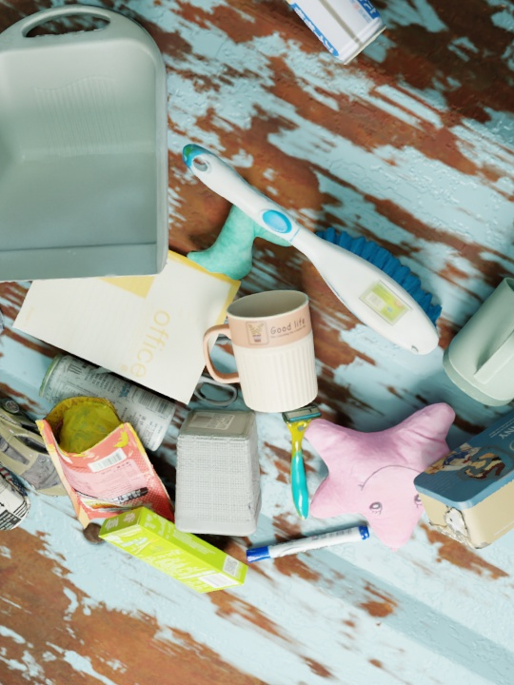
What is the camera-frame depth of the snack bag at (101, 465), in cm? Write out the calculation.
Edges: (37, 421), (172, 520)
Real span across the line of sight ≈ 18.8 cm
Span in the image = √((172 − 37)² + (520 − 421)²) = 167 px
Focal length ≈ 870 px
Distance from the camera = focal length × real span / span in the image = 870 × 18.8 / 167 = 97.9 cm
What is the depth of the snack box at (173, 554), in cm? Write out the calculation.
Edges: (113, 517), (236, 585)
Real span across the line of sight ≈ 16.2 cm
Span in the image = √((236 − 113)² + (585 − 517)²) = 141 px
Distance from the camera = focal length × real span / span in the image = 870 × 16.2 / 141 = 100.0 cm
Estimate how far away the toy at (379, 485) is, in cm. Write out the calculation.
Edges: (304, 433), (448, 433)
Real span across the line of sight ≈ 15.3 cm
Span in the image = 448 − 304 = 144 px
Distance from the camera = focal length × real span / span in the image = 870 × 15.3 / 144 = 92.4 cm
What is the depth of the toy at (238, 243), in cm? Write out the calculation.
Edges: (187, 257), (289, 244)
Real span across the line of sight ≈ 10.5 cm
Span in the image = √((289 − 187)² + (257 − 244)²) = 103 px
Distance from the camera = focal length × real span / span in the image = 870 × 10.5 / 103 = 88.7 cm
